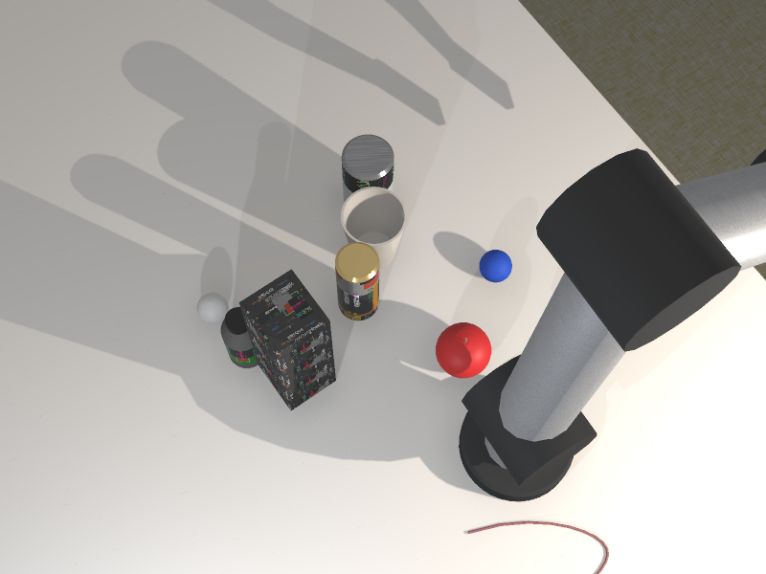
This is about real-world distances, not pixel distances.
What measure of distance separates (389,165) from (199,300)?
0.964ft

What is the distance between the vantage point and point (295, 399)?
1.28m

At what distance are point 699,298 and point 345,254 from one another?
541mm

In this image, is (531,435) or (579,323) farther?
(531,435)

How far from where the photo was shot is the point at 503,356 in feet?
4.41

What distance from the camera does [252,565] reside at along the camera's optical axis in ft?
4.07

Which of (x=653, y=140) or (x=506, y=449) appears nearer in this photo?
(x=506, y=449)

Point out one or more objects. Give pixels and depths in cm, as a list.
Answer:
- ball (495, 266): 134.6 cm
- box (290, 339): 112.1 cm

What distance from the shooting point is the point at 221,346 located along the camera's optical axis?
1.34 meters

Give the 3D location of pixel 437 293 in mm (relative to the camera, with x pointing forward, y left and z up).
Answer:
(1375, -71, -8)

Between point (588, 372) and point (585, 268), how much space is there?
0.18m

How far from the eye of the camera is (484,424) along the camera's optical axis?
3.817 ft

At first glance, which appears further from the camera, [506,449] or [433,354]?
[433,354]

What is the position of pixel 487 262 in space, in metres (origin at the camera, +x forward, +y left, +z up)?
(1.350, -0.134, 0.031)

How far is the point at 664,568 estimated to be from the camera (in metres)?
1.24

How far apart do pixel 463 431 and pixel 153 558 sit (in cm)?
39.6

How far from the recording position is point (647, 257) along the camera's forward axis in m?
0.75

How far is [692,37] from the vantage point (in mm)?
2400
